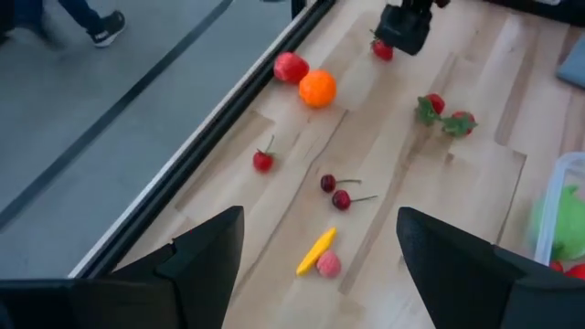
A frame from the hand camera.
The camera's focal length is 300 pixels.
If the gripper's shell got scuffed by the strawberry seen at x=460, y=124, which side, right or left in the camera's view, would the scuff most likely be on? Answer: right
If the red fruit seen at x=291, y=67 tows the strawberry seen at x=460, y=124 behind it, which way is the pair heading in the image, left or right? Answer: left
